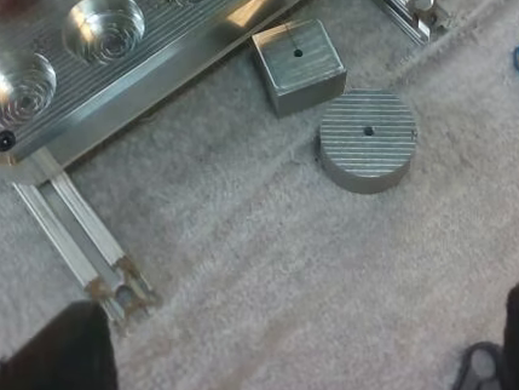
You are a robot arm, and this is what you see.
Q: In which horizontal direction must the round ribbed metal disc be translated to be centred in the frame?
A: left
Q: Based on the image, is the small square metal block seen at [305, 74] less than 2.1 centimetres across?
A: No
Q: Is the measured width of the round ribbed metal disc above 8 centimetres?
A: No
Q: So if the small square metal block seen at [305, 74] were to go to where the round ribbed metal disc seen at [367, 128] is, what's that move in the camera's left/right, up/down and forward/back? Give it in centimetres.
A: right by 3.1, then down by 2.9, then back by 1.2
